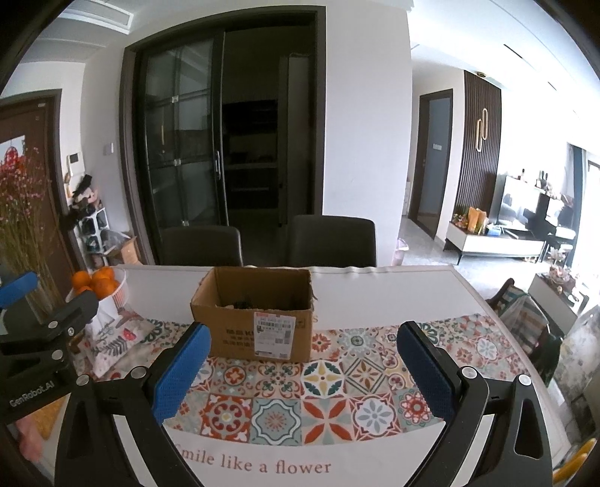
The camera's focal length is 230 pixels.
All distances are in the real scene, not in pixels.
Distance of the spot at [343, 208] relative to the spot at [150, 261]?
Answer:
1.7 metres
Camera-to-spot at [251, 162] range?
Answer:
3.1 metres
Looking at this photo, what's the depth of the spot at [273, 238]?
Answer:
2.7 metres
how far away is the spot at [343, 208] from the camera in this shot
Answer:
1.6 metres
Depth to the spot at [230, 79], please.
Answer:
2.5 metres
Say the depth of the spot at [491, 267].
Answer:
2.2 metres
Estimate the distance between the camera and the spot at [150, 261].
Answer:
1.8 metres
